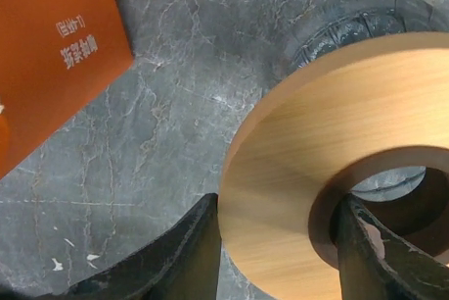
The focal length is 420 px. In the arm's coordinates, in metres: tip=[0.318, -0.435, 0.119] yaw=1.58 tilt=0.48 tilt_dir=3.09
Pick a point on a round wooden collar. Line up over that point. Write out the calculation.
Round wooden collar: at (431, 100)
Spot straight below the gripper: (278, 199)
Offset right in the image ≈ 0.039 m
Offset up in the image ≈ 0.043 m
Image right, in the arm's axes = (cos(yaw), sin(yaw)) = (cos(1.58), sin(1.58)) = (-0.009, 1.000)
Image up, in the arm's axes = (-sin(yaw), cos(yaw)) = (-1.000, -0.009)
Move = offset right · image right + offset up · image up = 0.039 · (-0.009, 1.000) + 0.043 · (-1.000, -0.009) = (-0.043, 0.039) m
New position = tip + move = (0.318, -0.435) + (-0.043, 0.039) = (0.275, -0.396) m
Length of the move = √((-0.043)² + 0.039²) = 0.058 m
Lined up before the move (within 0.02 m)? 0.058 ≥ 0.02, so no
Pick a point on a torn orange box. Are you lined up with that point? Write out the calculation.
Torn orange box: at (28, 23)
Spot straight below the gripper: (278, 199)
Offset right in the image ≈ -0.075 m
Offset up in the image ≈ 0.061 m
Image right, in the arm's axes = (cos(yaw), sin(yaw)) = (cos(1.58), sin(1.58)) = (-0.009, 1.000)
Image up, in the arm's axes = (-sin(yaw), cos(yaw)) = (-1.000, -0.009)
Move = offset right · image right + offset up · image up = -0.075 · (-0.009, 1.000) + 0.061 · (-1.000, -0.009) = (-0.060, -0.076) m
New position = tip + move = (0.318, -0.435) + (-0.060, -0.076) = (0.258, -0.511) m
Length of the move = √((-0.060)² + (-0.076)²) = 0.097 m
Lined up (within 0.02 m)? 0.097 ≥ 0.02, so no
